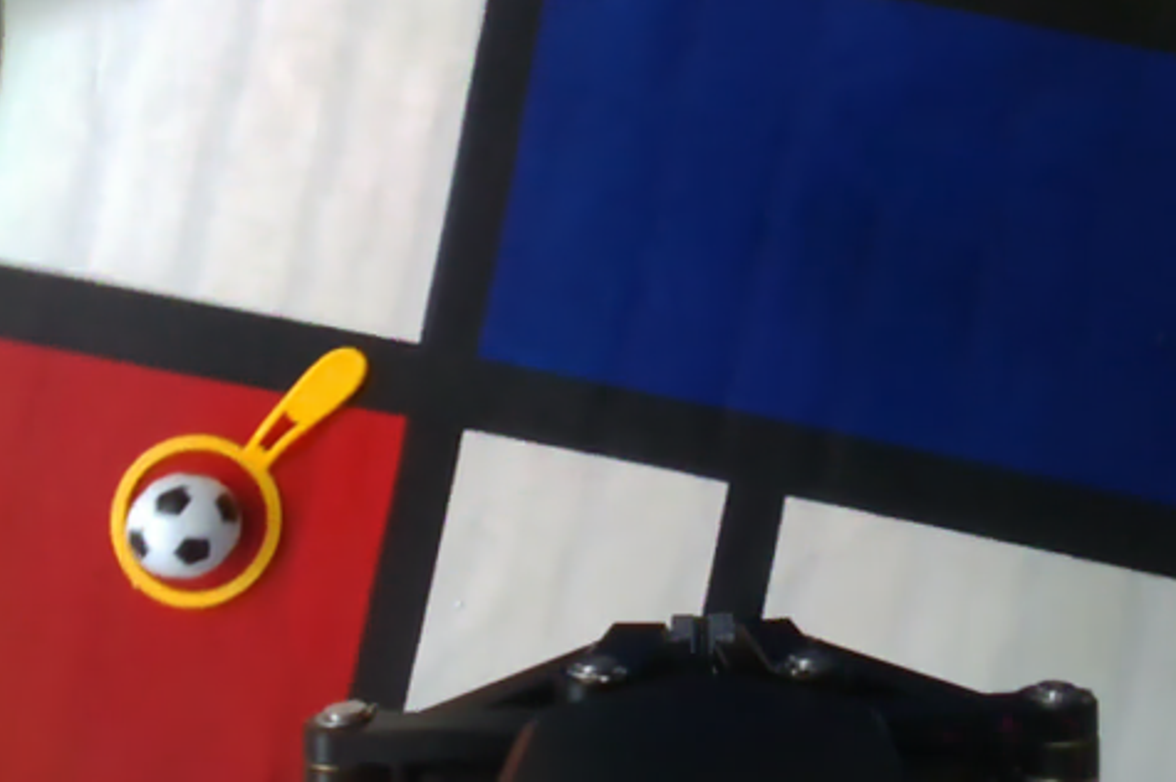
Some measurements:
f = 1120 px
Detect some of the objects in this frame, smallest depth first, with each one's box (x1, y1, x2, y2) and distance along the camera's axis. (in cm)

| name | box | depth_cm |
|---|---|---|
| small soccer ball | [126, 473, 243, 579] | 37.1 |
| yellow plastic ring paddle | [109, 349, 366, 609] | 40.0 |

